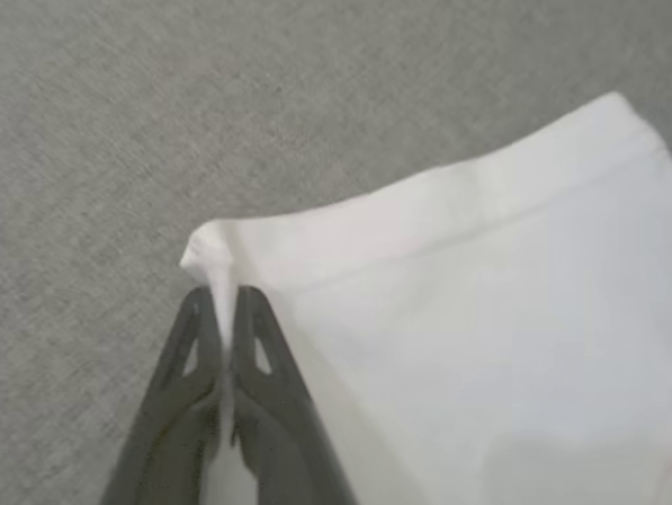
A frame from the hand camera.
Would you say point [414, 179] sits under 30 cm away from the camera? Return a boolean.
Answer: True
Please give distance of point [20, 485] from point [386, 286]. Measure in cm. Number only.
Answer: 8.4
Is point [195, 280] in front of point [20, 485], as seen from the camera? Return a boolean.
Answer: False
